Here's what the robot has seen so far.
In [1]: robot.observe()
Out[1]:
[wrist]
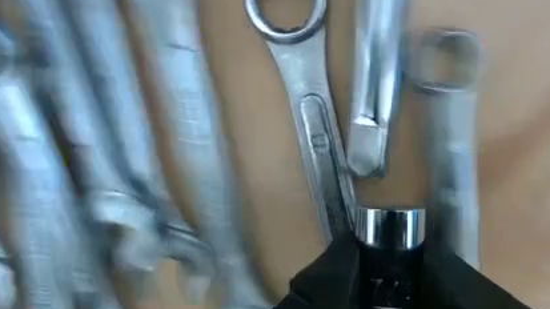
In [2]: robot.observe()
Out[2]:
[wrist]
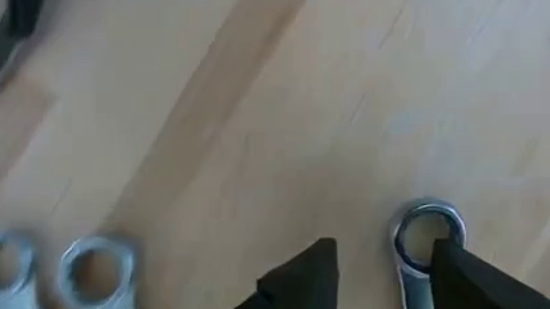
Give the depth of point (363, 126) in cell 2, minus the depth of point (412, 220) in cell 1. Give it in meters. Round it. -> 0.02 m
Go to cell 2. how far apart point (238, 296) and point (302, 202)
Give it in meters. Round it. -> approximately 0.03 m
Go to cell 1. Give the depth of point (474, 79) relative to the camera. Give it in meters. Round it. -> approximately 0.10 m
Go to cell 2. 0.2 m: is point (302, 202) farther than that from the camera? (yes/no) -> no
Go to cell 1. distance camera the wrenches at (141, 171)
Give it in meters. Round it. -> approximately 0.11 m
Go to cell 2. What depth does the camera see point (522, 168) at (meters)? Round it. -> approximately 0.11 m
